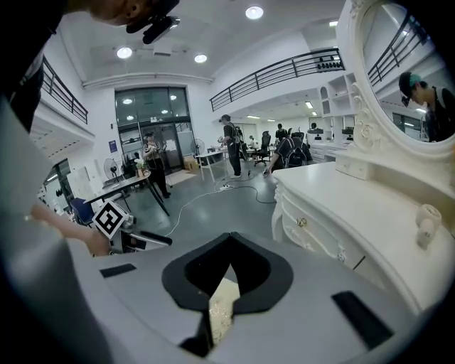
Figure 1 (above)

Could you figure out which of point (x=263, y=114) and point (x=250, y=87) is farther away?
point (x=263, y=114)
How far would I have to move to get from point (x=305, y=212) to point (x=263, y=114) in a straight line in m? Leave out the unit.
5.60
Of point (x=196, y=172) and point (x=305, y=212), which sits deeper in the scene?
point (x=196, y=172)
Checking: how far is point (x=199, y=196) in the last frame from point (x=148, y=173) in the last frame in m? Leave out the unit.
1.04
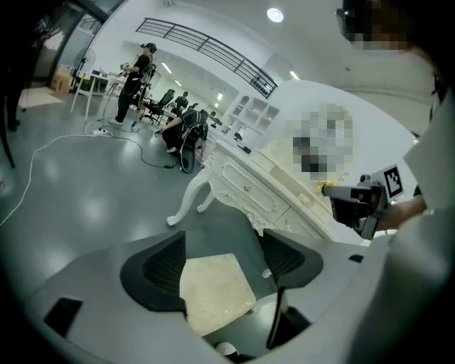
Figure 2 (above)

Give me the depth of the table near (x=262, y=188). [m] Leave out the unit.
0.48
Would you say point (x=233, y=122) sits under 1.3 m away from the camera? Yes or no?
no
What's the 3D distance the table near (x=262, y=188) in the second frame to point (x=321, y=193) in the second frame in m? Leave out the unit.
0.46
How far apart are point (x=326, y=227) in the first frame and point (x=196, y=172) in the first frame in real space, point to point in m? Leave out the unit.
4.17
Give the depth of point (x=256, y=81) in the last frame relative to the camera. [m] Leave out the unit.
3.02
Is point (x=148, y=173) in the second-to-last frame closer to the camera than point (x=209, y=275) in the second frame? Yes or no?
no
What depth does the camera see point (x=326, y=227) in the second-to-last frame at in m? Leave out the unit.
0.22
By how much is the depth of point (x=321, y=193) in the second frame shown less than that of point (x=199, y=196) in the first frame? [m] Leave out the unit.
1.56
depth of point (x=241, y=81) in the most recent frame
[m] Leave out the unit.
2.88
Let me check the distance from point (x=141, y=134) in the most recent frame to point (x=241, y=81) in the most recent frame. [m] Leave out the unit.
3.49
